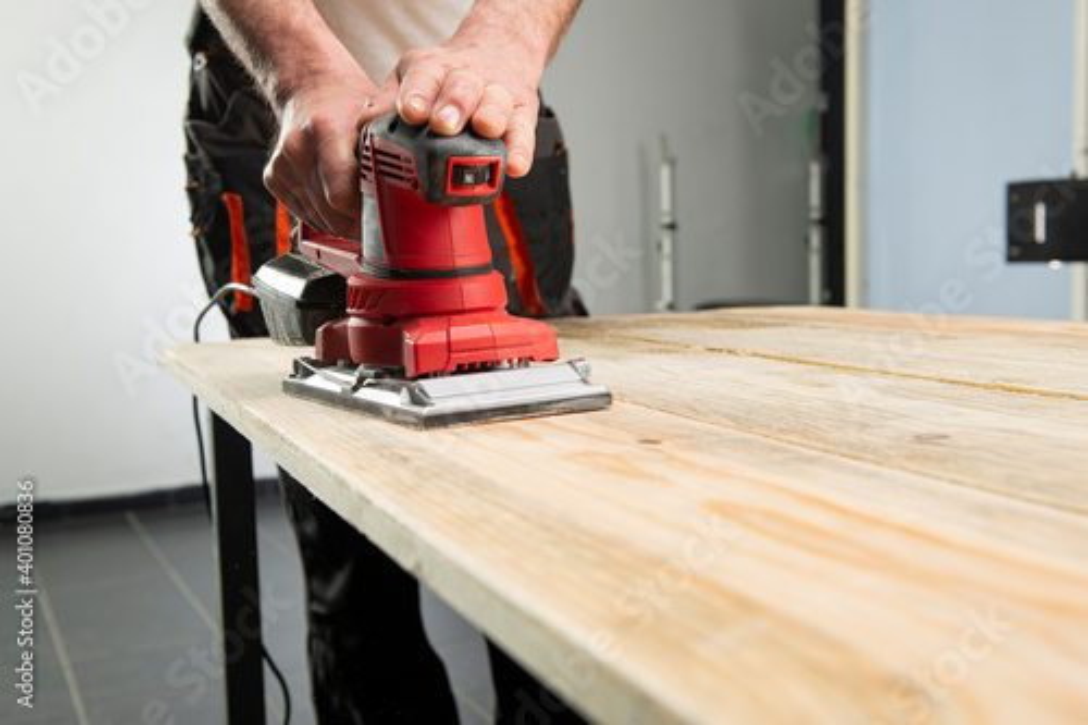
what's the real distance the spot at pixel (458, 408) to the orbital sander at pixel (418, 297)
approx. 8.5cm
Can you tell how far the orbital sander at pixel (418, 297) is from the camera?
approx. 82.5cm
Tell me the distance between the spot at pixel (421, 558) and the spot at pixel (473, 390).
approx. 20.8cm
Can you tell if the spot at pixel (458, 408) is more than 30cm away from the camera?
yes
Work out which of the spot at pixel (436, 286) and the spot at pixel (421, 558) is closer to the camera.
the spot at pixel (421, 558)
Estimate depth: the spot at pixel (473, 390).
approx. 78.9cm
